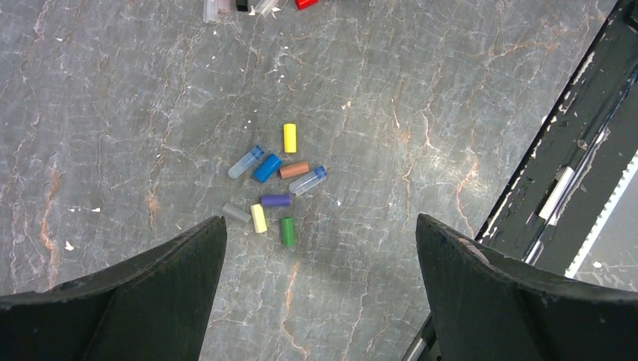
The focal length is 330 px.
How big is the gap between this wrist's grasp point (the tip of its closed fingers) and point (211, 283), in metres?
0.052

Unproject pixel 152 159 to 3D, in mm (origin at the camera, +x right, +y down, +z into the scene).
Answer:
(-182, -24, 342)

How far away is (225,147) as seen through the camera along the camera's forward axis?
1.146 feet

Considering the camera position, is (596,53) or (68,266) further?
(596,53)

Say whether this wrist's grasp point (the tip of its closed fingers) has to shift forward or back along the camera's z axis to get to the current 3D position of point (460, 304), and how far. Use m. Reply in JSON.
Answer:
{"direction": "back", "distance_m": 0.049}

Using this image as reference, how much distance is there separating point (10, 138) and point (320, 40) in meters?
0.336

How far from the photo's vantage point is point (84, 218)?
1.109 feet

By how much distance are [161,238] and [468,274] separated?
1.095 ft

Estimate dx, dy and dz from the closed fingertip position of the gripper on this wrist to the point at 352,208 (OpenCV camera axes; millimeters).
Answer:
(34, 12, 216)

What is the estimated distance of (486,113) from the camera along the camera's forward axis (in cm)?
37.6

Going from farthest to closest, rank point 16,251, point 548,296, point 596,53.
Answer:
point 596,53 > point 16,251 > point 548,296

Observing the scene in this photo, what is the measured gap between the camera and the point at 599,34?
1.283 feet

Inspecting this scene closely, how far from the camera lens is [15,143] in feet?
1.081

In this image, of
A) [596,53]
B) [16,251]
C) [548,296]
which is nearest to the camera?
[548,296]

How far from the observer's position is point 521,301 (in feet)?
0.228

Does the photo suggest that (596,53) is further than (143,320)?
Yes

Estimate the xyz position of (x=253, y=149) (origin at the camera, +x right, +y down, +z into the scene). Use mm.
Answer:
(-74, -34, 341)

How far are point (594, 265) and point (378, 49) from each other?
368 millimetres

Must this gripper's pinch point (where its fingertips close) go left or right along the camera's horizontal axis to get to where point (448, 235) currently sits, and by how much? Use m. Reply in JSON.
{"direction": "right", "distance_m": 0.045}

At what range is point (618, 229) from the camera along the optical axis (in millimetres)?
394

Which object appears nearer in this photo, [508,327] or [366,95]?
[508,327]

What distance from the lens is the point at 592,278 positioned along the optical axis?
1.287 ft

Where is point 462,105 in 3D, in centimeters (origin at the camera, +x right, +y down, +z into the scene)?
(15.9, -8.7, 37.3)

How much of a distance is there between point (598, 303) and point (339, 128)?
1.052 feet

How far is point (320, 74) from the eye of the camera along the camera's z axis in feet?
1.170

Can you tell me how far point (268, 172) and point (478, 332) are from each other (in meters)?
0.277

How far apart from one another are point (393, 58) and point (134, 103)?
0.283m
